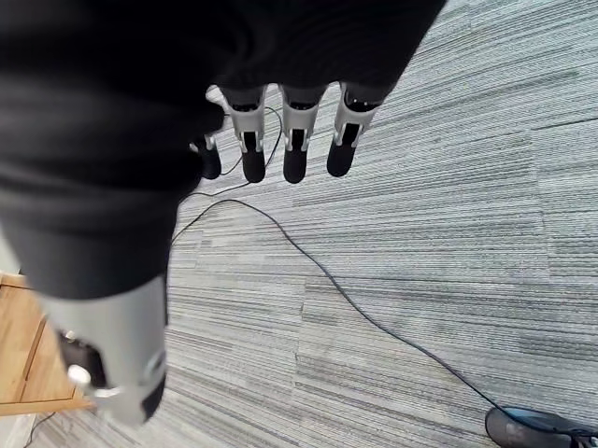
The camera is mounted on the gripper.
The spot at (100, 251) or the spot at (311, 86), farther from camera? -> the spot at (311, 86)
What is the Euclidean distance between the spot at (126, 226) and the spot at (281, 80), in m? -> 0.050 meters
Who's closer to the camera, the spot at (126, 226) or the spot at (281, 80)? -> the spot at (126, 226)
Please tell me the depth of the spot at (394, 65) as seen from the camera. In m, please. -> 0.074 meters
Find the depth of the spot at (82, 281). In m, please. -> 0.049 meters
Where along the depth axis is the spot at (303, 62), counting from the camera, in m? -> 0.065 meters
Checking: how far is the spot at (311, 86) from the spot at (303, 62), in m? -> 0.011 meters
